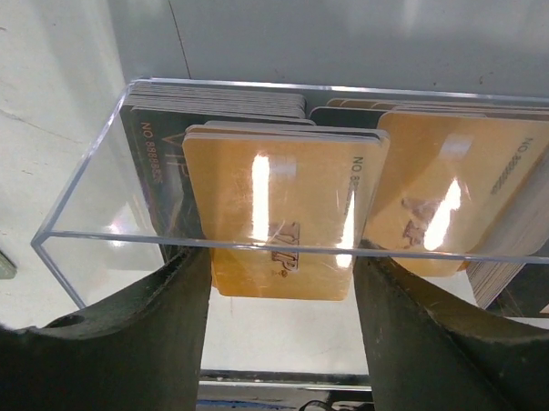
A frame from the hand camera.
Input: How far away from the viewer does the point at (141, 305) sit in centimetres? Round it. Just the number.
Output: 9
Input: Please tell me the depth of the point at (514, 17) as seen from the camera. In centimetres, please. Round it. Just the number.
Output: 10
Input: Can you tell if the point at (465, 132) is more than 30 cm away from the camera? Return a boolean.
Output: false
